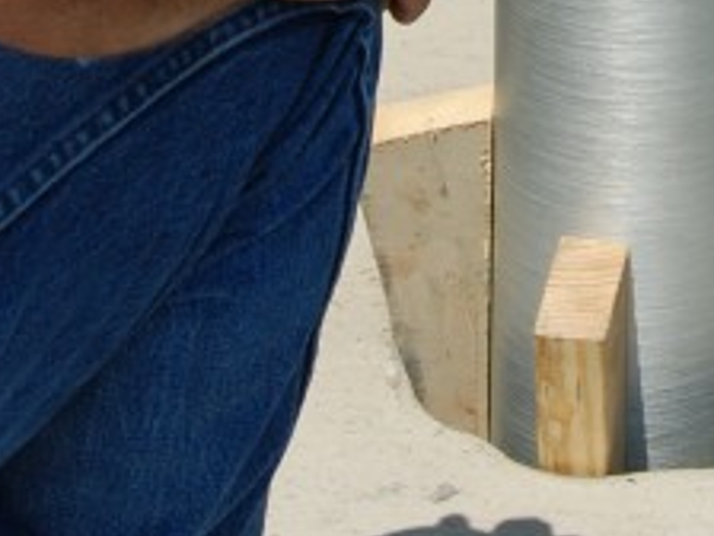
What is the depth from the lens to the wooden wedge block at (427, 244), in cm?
249.8
